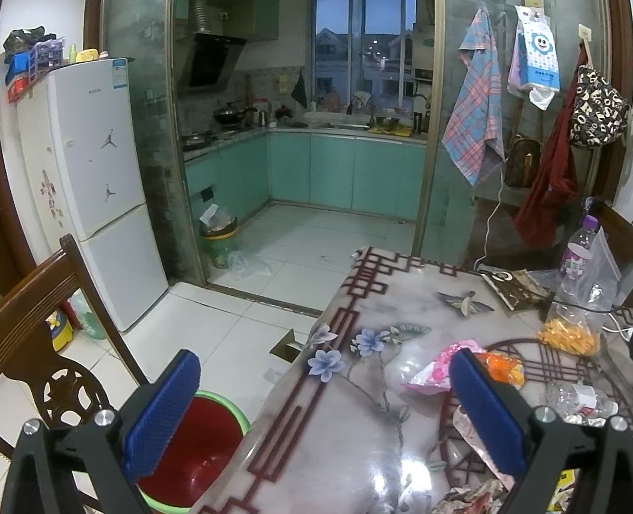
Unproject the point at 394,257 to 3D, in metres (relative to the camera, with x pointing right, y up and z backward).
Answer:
(0.196, -0.001, -0.747)

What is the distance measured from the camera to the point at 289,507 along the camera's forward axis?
272 mm

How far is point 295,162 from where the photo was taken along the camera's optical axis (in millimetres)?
2757

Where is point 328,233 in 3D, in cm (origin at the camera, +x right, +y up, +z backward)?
(9.5, 18.8, -245.5)

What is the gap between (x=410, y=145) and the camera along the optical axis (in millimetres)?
2316

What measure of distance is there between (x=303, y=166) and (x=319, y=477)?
2691 mm

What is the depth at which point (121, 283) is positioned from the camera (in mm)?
1444

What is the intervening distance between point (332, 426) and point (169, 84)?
1.617 meters

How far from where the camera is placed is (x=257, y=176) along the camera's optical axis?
8.890ft

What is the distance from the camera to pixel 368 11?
2.319m

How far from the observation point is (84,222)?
1.146 meters

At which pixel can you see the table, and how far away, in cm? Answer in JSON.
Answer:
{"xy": [327, 474], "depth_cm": 31.2}

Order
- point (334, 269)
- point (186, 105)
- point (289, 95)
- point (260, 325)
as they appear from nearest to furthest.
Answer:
point (260, 325)
point (334, 269)
point (186, 105)
point (289, 95)

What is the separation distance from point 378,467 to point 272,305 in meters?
1.448

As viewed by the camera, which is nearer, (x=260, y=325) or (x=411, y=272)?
(x=411, y=272)

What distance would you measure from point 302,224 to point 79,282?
7.262 ft

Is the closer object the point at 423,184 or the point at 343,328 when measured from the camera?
the point at 343,328

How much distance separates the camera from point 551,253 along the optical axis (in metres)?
0.998
